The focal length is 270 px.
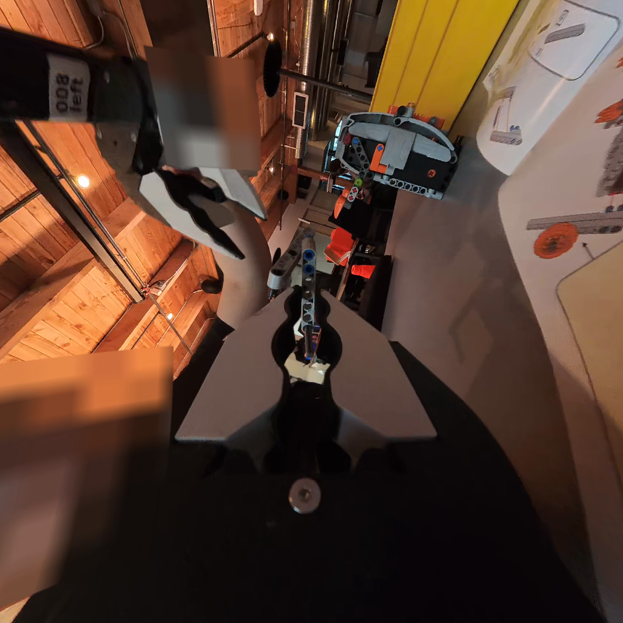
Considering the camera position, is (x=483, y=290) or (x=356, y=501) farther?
(x=483, y=290)

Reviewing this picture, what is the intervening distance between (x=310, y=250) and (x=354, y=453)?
9.7 cm

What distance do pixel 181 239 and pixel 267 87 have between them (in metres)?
2.93

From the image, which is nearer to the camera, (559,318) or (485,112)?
(559,318)

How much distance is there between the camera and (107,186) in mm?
2907

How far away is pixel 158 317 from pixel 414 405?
4.93 m

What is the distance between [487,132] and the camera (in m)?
0.15

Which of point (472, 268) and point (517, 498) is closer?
point (517, 498)

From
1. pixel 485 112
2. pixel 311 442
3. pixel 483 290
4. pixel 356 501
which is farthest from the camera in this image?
pixel 311 442

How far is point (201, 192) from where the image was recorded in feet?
0.74

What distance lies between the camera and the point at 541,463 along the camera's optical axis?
82mm

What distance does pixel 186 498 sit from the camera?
0.05m

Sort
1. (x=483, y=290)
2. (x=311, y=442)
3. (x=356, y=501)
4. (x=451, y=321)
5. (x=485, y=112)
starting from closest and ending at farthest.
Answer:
1. (x=356, y=501)
2. (x=483, y=290)
3. (x=451, y=321)
4. (x=485, y=112)
5. (x=311, y=442)

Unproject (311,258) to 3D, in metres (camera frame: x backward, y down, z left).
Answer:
(-0.139, -0.028, 0.000)

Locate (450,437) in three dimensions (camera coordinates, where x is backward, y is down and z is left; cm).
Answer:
(-6.4, 3.0, -3.3)

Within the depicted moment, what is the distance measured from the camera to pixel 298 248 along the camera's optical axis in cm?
14.7

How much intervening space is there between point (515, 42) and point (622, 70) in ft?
0.61

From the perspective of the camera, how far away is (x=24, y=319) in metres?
2.32

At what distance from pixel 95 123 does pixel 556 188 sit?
29.7 centimetres

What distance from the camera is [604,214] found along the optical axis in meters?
0.08

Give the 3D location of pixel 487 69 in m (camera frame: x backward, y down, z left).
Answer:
(-0.261, -0.238, -0.173)

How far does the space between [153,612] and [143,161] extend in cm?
25.1

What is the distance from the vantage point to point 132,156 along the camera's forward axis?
7.83 inches
